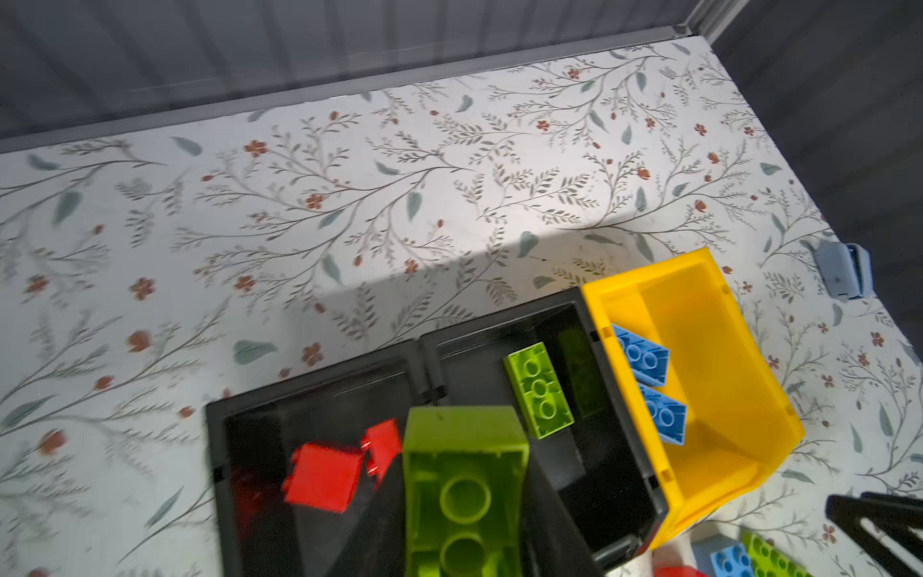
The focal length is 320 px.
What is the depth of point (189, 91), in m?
0.32
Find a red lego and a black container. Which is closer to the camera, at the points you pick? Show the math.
Red lego: pixel (322, 482), depth ≈ 21.1 cm
Black container: pixel (594, 461), depth ≈ 24.5 cm
Comparison: 21.1 < 24.5
Closer: red lego
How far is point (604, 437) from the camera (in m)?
0.23
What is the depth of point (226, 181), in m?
0.29
